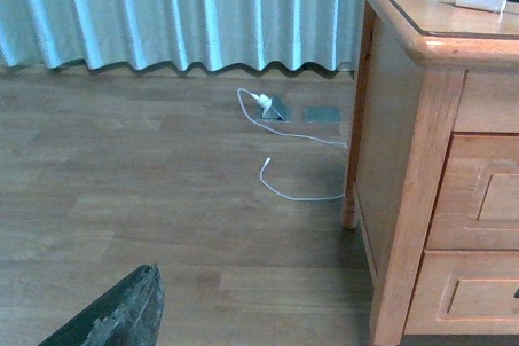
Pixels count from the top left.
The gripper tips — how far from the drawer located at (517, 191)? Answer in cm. 43.9 centimeters.
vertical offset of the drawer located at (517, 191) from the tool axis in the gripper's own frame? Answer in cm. Down: 17.1 centimeters.
